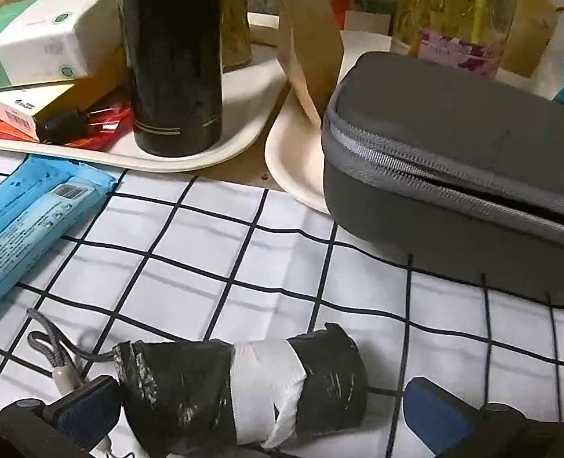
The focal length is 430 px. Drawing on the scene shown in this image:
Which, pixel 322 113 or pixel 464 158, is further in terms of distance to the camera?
pixel 322 113

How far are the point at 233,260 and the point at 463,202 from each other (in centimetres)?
12.0

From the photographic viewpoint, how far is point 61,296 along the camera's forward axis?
0.206 m

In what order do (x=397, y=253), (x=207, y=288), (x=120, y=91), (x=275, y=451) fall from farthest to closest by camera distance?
1. (x=120, y=91)
2. (x=397, y=253)
3. (x=207, y=288)
4. (x=275, y=451)

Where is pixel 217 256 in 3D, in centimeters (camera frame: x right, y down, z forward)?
(-3.5, 1.5, 23.0)

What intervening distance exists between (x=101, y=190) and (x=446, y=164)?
0.198m

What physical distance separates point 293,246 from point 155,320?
84mm

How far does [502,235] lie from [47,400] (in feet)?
0.730

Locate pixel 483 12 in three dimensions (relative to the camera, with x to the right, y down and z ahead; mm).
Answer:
(169, -187, 307)

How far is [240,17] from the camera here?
36.4 centimetres

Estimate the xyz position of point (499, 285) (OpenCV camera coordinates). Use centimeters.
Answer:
(11.9, 2.8, 21.6)

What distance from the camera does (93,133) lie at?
0.962 feet

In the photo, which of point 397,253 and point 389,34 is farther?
point 389,34

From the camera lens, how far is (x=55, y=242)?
0.232 metres

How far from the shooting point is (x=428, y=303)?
8.56 inches

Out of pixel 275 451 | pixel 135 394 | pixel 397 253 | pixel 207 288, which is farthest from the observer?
pixel 397 253

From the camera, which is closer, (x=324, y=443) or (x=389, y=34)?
(x=324, y=443)

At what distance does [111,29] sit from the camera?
289mm

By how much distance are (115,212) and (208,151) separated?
7.6 cm

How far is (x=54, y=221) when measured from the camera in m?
0.227

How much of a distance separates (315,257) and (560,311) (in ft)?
0.503

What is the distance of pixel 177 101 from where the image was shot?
26.5cm

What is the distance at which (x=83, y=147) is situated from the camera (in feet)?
0.931
